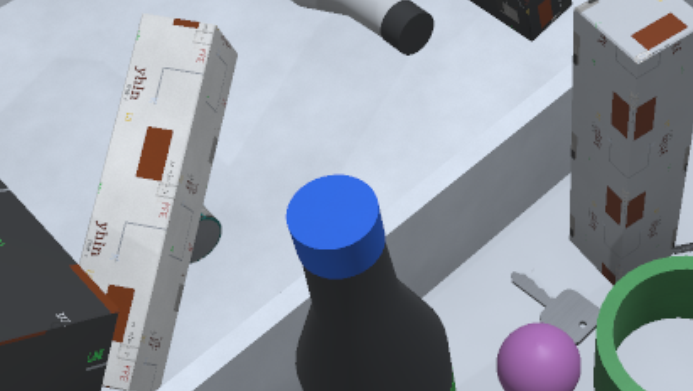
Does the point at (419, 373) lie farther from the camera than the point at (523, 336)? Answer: No
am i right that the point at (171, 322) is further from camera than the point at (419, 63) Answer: No
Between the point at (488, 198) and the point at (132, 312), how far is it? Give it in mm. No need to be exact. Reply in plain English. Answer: Just about 192 millimetres.
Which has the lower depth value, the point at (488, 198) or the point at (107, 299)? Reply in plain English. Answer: It looks like the point at (107, 299) is nearer.
